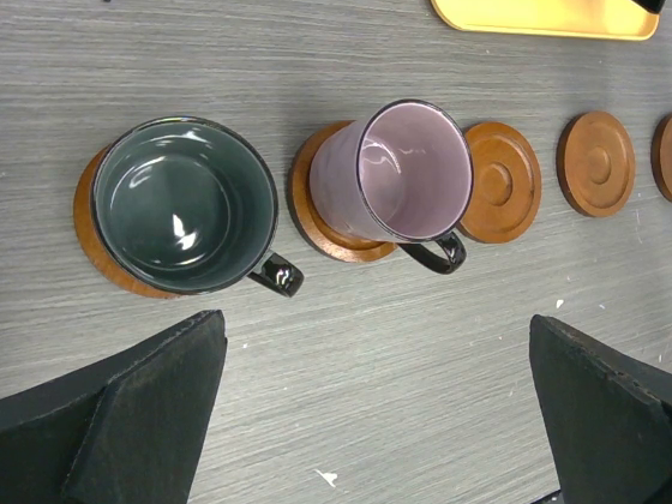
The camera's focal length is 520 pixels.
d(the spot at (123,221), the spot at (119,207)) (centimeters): 0.9
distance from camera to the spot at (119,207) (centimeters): 32.8
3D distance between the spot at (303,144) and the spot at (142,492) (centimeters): 31.4
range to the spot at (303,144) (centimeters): 38.9
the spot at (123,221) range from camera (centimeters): 33.0
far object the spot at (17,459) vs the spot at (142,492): spot at (142,492)
